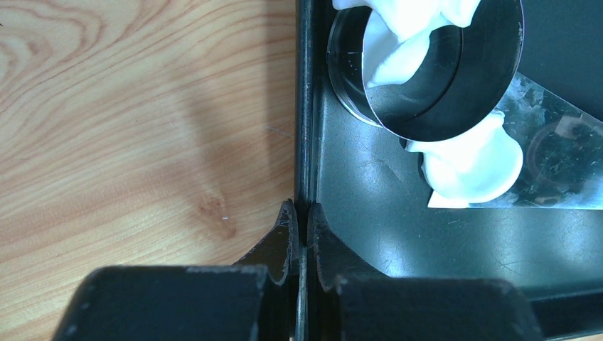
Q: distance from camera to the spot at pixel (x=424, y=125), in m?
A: 0.139 meters
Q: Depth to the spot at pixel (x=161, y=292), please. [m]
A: 0.032 meters
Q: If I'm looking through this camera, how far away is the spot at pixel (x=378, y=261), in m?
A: 0.185 meters
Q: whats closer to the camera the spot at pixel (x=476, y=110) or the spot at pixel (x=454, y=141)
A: the spot at pixel (x=476, y=110)
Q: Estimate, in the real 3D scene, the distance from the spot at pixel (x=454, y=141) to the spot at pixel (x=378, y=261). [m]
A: 0.081 meters
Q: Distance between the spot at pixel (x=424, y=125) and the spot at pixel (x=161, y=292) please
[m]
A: 0.132 meters
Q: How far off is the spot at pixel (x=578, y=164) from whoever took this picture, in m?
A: 0.188 meters
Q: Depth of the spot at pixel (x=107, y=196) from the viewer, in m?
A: 0.143 meters
